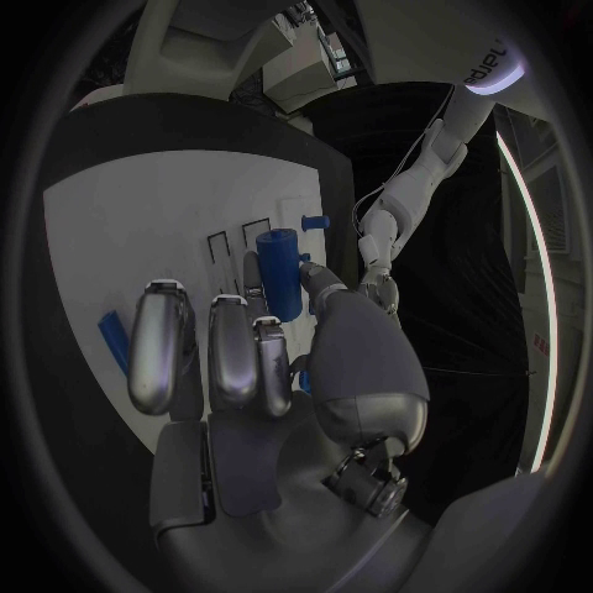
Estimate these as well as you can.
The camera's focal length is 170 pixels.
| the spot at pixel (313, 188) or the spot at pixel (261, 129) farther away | The spot at pixel (313, 188). |
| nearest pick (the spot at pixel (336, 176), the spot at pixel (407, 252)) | The spot at pixel (336, 176). |
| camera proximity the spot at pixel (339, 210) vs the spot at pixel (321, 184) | The spot at pixel (321, 184). |
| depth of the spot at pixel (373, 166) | 102 cm. |
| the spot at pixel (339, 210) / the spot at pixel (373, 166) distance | 96 cm. |
